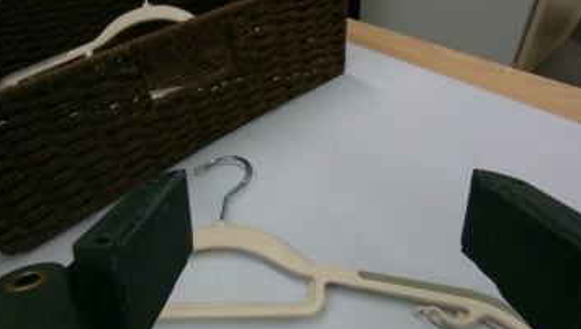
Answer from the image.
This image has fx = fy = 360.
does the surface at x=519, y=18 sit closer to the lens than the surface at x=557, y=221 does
no
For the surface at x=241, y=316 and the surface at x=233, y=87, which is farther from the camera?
The surface at x=233, y=87 is more distant.
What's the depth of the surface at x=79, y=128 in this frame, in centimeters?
Its depth is about 26.3 centimetres.
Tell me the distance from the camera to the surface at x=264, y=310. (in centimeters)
It's roughly 22.7 centimetres from the lens.
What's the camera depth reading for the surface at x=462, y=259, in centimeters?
The depth is 23.6 centimetres.
